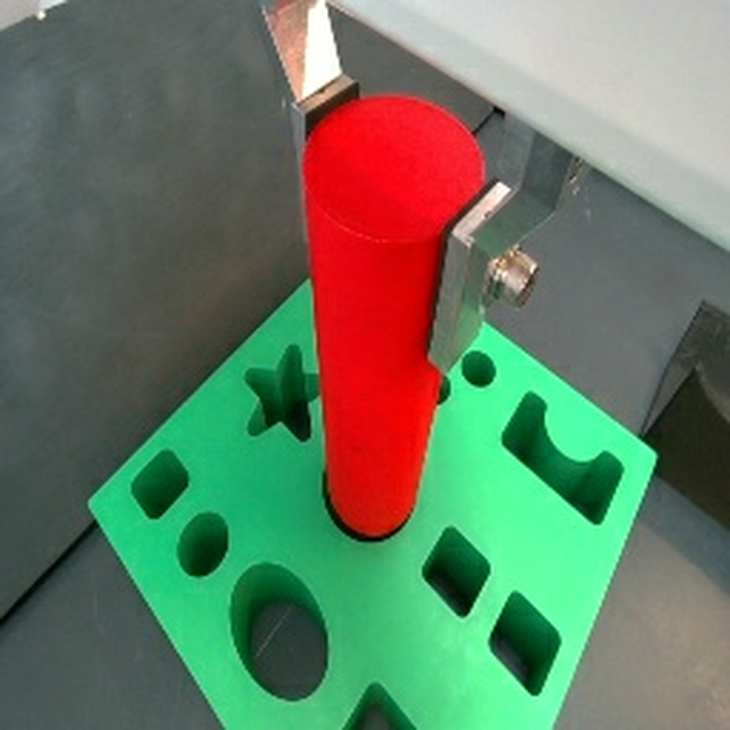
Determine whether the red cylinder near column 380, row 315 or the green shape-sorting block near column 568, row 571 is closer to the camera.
red cylinder

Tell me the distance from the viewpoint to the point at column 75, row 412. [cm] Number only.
27.6

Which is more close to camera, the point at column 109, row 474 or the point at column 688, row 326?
point at column 109, row 474

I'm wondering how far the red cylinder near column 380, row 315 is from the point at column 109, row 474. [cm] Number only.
24.4

